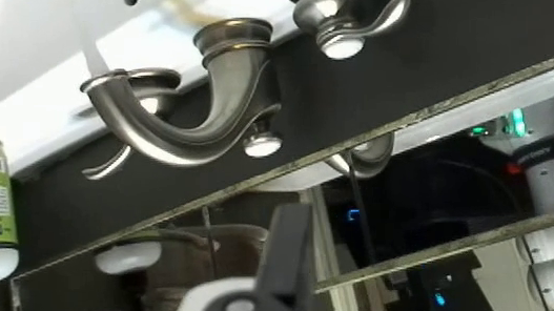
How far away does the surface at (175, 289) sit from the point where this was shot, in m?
0.848 m
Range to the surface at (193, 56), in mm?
643 mm
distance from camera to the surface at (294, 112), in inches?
24.7 in
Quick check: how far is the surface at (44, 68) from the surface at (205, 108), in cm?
13.2 cm
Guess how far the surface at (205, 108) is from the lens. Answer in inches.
27.0 in
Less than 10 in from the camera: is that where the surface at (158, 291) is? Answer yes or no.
no
